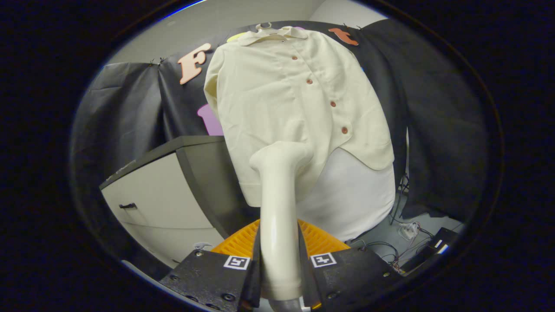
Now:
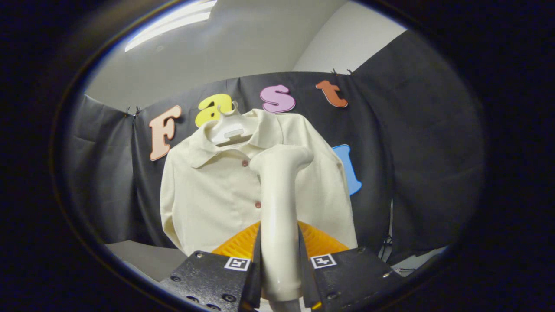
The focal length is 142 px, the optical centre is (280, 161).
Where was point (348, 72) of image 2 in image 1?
[358, 27]
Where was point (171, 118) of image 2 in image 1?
[201, 52]
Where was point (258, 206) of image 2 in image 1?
[296, 63]
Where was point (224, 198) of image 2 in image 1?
[269, 59]
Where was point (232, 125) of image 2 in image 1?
[271, 31]
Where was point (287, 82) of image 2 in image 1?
[305, 25]
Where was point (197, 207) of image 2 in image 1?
[244, 67]
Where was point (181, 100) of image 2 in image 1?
[207, 42]
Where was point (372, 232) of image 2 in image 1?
hidden
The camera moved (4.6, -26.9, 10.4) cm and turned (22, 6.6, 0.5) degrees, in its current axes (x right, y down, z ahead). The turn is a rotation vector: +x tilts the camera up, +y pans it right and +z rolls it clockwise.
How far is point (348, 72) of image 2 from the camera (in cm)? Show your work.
Same point in image 1: (358, 27)
Lens distortion: too large to triangulate
Depth ≈ 103.0 cm
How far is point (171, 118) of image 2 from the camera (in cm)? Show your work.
Same point in image 1: (201, 52)
Lens distortion: too large to triangulate
Depth ≈ 61.8 cm
